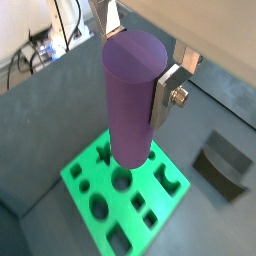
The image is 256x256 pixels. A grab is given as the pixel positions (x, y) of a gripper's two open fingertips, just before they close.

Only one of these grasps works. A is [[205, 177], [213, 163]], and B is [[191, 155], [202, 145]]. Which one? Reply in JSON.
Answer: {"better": "A", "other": "off_balance"}

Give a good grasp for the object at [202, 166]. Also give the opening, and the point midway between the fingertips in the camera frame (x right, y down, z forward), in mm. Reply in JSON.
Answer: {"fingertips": [[215, 190], [222, 169]], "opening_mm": 56, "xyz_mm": [248, 100, 410]}

